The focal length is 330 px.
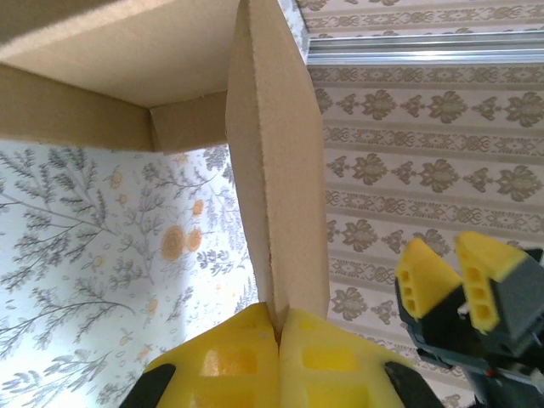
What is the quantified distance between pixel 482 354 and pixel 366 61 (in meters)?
0.651

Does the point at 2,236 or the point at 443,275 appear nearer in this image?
the point at 2,236

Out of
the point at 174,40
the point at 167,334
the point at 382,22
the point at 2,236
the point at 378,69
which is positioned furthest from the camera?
the point at 378,69

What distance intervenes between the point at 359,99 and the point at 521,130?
311 millimetres

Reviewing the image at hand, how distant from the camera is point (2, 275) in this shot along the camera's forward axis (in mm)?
200

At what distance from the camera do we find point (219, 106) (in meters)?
0.256

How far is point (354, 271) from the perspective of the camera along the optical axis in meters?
0.676

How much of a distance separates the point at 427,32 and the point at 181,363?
0.762 metres

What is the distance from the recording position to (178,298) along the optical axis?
0.379m

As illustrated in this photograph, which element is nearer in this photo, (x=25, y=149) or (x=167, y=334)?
(x=25, y=149)

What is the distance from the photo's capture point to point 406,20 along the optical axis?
626mm

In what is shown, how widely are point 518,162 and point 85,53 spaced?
71.1 cm

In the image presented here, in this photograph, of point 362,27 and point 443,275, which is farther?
point 362,27

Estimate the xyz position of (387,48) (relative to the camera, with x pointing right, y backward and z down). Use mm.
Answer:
(234, -685, -326)

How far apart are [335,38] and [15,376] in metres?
0.753

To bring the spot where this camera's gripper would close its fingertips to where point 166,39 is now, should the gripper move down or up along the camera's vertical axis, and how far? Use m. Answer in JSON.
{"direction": "up", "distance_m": 0.111}

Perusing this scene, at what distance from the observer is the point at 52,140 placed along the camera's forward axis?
0.185 metres

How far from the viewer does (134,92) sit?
22.2cm

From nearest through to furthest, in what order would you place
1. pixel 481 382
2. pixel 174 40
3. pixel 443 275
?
pixel 174 40 < pixel 481 382 < pixel 443 275

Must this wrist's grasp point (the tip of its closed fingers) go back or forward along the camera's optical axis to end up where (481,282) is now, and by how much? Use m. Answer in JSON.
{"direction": "forward", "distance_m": 0.117}

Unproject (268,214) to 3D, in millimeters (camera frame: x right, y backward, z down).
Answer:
(-2, -85, 3)

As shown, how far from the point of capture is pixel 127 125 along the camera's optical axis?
0.248 meters

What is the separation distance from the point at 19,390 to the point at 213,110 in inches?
9.29

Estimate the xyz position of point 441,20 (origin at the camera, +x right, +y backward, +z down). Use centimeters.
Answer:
(31.1, -61.1, -34.3)

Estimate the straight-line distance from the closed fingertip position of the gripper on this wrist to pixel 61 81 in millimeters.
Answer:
182

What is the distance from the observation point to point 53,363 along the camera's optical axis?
0.240 metres

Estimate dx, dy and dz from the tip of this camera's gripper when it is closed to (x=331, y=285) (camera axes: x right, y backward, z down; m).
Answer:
(0.115, -0.593, 0.133)
